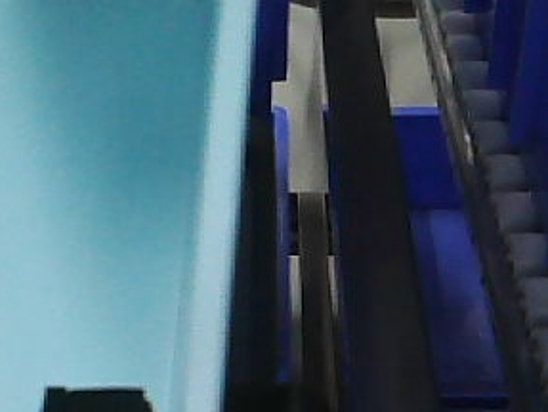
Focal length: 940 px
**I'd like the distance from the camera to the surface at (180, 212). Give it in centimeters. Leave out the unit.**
22.3

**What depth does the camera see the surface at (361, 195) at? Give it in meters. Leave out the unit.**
0.536

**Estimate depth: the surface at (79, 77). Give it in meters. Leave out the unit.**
0.228

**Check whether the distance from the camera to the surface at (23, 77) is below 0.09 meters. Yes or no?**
no

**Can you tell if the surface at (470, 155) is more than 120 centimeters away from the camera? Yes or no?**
no

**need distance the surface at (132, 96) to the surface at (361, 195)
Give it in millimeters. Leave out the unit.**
317

